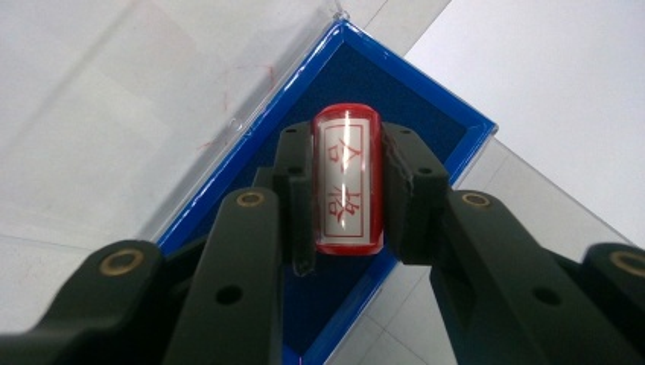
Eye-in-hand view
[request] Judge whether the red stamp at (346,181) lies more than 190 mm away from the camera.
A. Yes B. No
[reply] B
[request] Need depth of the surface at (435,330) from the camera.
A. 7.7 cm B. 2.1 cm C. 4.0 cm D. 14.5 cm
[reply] D
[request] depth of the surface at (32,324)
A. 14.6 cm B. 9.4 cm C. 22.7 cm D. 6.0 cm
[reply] A
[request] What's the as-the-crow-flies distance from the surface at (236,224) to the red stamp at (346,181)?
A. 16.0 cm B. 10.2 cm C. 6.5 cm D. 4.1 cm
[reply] D
